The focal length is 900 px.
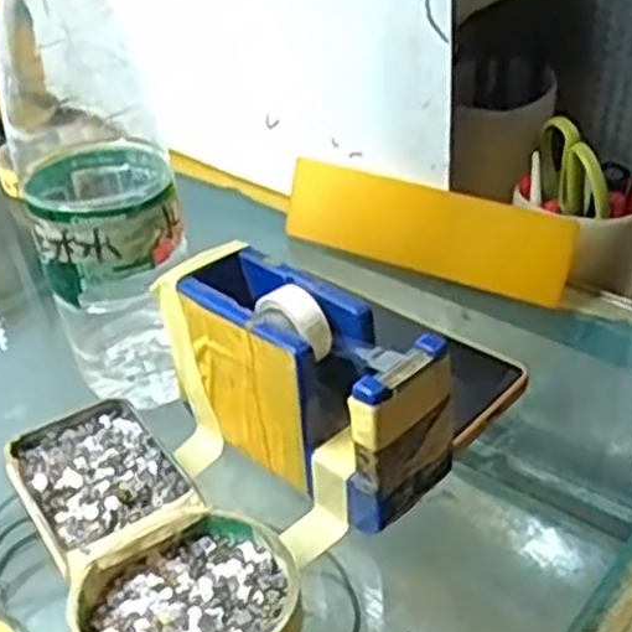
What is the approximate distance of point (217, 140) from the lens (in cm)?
66.5

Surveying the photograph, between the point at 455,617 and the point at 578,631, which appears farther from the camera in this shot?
the point at 455,617

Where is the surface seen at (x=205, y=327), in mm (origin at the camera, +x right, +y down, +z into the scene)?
(-47, 5, 390)

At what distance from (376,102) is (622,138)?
0.526ft

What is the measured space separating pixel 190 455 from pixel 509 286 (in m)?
0.206

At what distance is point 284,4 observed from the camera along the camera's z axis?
563 millimetres

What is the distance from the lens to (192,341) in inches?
15.88

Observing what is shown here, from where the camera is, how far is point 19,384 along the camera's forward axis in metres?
0.762

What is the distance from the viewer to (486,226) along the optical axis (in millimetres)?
516

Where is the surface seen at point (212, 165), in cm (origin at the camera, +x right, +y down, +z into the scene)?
(-7.5, -11.0, 67.9)

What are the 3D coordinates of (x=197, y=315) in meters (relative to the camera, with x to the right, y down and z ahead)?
(-0.050, 0.000, 0.391)

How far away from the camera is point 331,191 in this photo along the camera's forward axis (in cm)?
56.5

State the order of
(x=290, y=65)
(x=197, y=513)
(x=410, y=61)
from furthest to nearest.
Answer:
1. (x=290, y=65)
2. (x=410, y=61)
3. (x=197, y=513)

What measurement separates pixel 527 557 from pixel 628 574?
0.721 feet

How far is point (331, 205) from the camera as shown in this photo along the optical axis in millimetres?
566

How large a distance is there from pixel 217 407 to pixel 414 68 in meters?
0.229

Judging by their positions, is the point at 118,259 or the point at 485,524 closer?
the point at 118,259

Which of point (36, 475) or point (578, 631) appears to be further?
point (36, 475)

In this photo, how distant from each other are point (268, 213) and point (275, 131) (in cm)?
5.5

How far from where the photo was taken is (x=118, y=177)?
1.473 ft

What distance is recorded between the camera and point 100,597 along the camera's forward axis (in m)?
0.349

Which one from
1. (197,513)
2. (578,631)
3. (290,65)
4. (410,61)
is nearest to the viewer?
(578,631)

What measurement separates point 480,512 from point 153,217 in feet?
1.060
